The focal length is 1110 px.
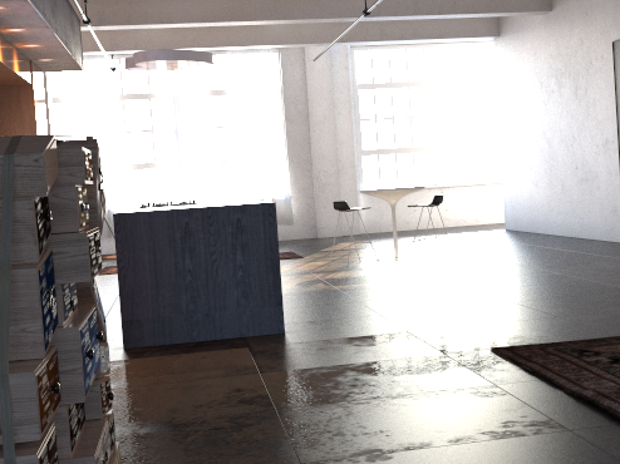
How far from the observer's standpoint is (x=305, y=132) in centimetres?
2196

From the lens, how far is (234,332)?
26.8 ft

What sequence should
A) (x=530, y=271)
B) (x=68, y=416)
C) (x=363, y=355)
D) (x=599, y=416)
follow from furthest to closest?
(x=530, y=271) > (x=363, y=355) > (x=599, y=416) > (x=68, y=416)

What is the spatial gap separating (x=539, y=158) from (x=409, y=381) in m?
12.6

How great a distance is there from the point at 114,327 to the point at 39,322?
6.42 m

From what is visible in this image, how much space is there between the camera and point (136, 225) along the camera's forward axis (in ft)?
26.5

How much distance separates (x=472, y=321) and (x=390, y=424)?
3222mm

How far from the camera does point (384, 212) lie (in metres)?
22.4

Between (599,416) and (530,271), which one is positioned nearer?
(599,416)

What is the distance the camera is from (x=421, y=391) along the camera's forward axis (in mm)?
5552

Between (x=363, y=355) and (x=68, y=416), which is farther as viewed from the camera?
(x=363, y=355)

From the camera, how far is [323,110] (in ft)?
71.7

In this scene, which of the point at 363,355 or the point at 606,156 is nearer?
the point at 363,355

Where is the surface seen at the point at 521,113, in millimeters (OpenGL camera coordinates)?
(3584, 2017, -18598)

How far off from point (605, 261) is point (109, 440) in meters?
8.79

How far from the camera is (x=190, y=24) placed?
638 inches

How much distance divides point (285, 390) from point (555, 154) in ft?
39.3

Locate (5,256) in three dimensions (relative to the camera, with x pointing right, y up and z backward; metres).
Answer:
(-0.78, -0.06, -2.98)

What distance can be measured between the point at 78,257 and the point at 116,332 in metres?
5.71

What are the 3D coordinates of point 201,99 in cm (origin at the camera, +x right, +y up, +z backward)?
(-206, 255, -2172)

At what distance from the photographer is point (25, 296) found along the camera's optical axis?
3064 millimetres

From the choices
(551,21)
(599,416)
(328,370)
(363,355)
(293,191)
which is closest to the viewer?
(599,416)

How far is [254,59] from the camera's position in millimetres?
21797
